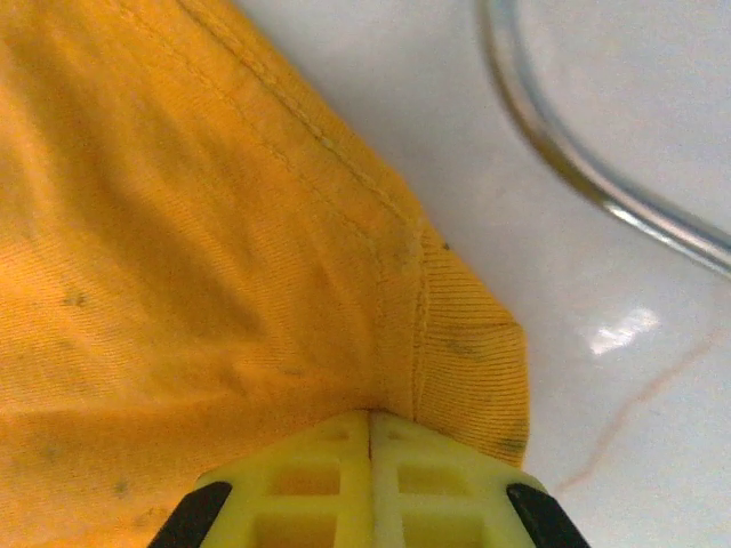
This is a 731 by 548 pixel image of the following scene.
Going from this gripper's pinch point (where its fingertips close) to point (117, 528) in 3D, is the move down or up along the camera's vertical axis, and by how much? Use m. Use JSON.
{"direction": "down", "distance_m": 0.029}

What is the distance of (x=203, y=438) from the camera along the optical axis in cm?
9.8

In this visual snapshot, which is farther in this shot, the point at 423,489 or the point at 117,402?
the point at 117,402

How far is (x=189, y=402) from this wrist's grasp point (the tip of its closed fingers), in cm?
4.0

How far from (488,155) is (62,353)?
9.5cm

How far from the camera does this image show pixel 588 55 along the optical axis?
6.8 centimetres

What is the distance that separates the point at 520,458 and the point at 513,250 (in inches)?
1.69

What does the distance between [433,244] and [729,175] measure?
4.9 centimetres

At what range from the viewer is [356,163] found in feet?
0.26

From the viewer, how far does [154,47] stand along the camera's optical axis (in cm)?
7.8

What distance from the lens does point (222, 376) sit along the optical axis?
0.311ft

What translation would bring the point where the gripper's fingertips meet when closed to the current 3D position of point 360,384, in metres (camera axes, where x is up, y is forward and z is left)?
(0.011, -0.004, 0.002)

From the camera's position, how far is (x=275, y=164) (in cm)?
8.2

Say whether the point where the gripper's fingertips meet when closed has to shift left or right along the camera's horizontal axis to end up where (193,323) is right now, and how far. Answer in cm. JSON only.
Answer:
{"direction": "left", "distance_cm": 3.5}

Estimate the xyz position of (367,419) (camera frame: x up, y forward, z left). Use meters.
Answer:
(-0.028, 0.086, -0.001)

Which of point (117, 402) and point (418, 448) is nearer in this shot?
point (418, 448)

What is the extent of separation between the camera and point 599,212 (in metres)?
0.08

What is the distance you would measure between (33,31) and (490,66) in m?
0.08

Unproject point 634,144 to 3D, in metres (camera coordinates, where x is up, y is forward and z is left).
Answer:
(0.021, 0.072, -0.044)

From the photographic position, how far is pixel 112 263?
0.09m

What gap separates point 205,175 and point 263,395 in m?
0.05

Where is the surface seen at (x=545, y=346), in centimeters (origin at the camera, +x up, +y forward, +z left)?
(-1.4, 8.5, -3.5)

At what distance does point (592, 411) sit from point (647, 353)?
0.051 feet

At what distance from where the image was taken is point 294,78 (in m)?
0.07
